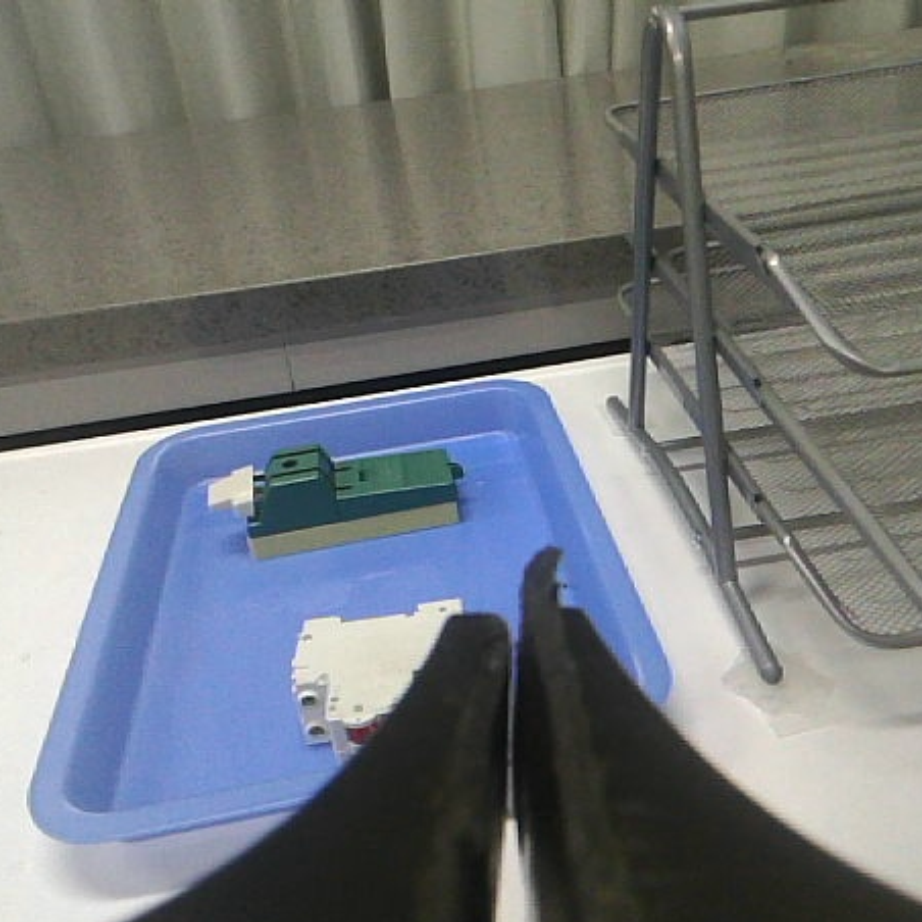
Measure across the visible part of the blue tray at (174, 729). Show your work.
Actual size ≈ 26.7 cm
Opposite edges: (69, 671), (598, 514)
Size in pixels = sqrt((598 - 69)^2 + (671 - 514)^2) = 552 px
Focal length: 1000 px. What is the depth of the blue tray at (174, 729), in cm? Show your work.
Distance from the camera = focal length * actual size / size in pixels = 1000 * 26.7 / 552 = 48.4 cm
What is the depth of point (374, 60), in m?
1.18
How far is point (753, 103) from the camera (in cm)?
63.9
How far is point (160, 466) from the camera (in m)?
0.63
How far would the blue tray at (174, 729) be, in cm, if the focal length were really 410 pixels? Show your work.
Distance from the camera = focal length * actual size / size in pixels = 410 * 26.7 / 552 = 19.8 cm
